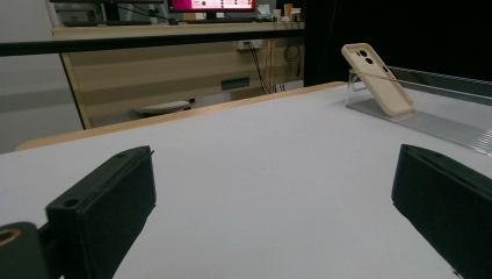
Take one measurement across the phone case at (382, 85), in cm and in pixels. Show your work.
Real size ≈ 17.1 cm
Endpoints: (353, 44), (403, 113)
Size in pixels = √((403 − 353)² + (113 − 44)²) = 85 px
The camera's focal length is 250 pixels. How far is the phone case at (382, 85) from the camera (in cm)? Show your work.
Distance = focal length × real size ÷ size in pixels = 250 × 17.1 ÷ 85 = 50.3 cm
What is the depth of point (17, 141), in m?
1.162
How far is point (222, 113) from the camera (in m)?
0.484
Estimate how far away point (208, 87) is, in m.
1.598
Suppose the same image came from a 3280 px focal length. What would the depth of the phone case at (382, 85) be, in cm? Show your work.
Distance = focal length × real size ÷ size in pixels = 3280 × 17.1 ÷ 85 = 659.9 cm
